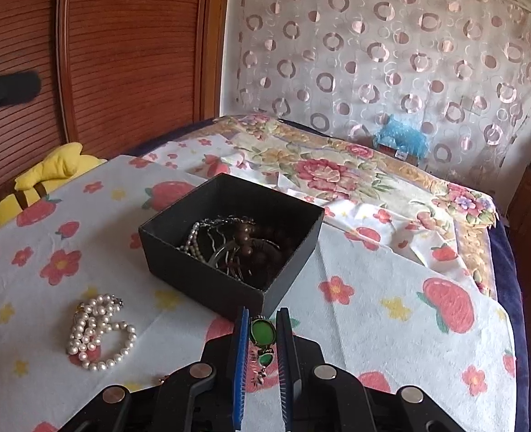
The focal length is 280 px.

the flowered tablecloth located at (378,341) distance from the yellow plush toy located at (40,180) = 76.2 cm.
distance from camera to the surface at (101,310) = 21.4 cm.
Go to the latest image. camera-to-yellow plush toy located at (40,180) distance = 53.4 cm.
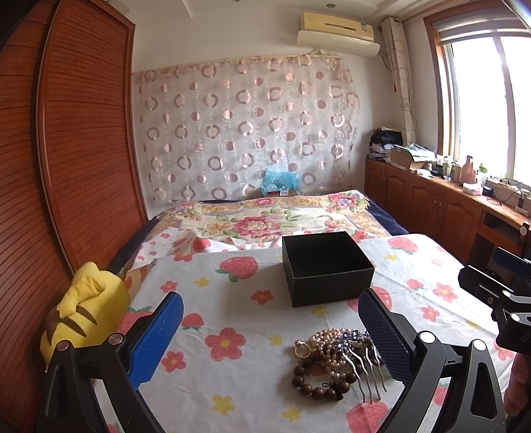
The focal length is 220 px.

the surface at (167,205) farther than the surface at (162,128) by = 28.9 cm.
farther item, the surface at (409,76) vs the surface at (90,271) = The surface at (409,76).
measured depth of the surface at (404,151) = 153.8 cm.
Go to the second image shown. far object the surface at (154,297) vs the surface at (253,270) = The surface at (253,270).
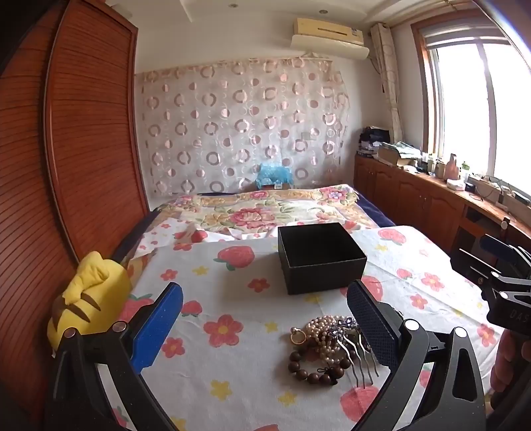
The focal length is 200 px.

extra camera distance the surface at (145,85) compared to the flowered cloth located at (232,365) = 134.7 cm.
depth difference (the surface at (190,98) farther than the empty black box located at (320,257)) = 134.1 cm.
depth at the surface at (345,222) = 95.2 cm.
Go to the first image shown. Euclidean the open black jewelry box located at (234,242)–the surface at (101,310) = 14.4 cm.
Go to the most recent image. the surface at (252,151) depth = 207.5 cm.
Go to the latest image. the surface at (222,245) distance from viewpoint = 44.8 cm.
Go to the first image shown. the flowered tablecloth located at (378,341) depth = 21.9 cm.
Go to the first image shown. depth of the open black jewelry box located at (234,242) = 26.4 cm.
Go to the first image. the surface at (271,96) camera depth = 212.3 cm.
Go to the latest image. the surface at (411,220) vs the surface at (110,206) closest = The surface at (110,206).
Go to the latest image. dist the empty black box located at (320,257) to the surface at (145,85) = 242.5 cm.
